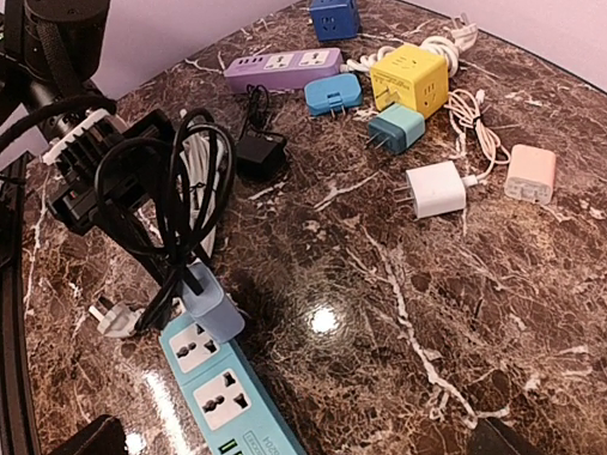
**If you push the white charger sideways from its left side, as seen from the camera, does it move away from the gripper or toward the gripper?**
away from the gripper

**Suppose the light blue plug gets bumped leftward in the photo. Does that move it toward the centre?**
no

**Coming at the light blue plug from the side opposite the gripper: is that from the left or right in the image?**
left

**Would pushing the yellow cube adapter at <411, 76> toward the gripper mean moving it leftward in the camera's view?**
yes

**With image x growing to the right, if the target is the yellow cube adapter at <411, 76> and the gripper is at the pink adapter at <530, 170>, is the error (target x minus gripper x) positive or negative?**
negative

